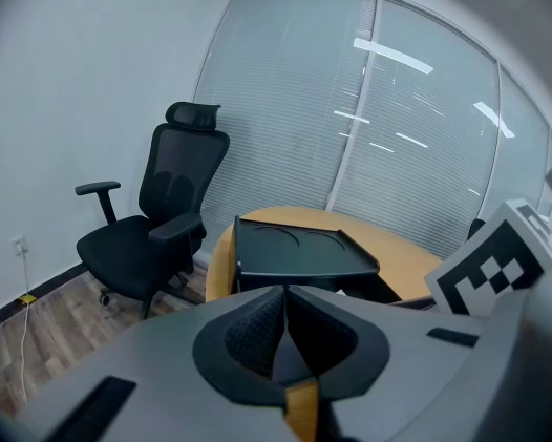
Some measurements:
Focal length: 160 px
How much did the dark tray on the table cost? I can't tell the tray's price from what I see.
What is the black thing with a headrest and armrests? An office chair.
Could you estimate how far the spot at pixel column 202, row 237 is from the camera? Its depth is about 32.6 inches.
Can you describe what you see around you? I see an office-like room with a white wall, a wood-look floor and large glass panels with blinds. A round wooden-topped table holds a dark tray, and a black chair stands to its left. My gripper is at the bottom of the view, and a black-and-white patterned marker is on the right.
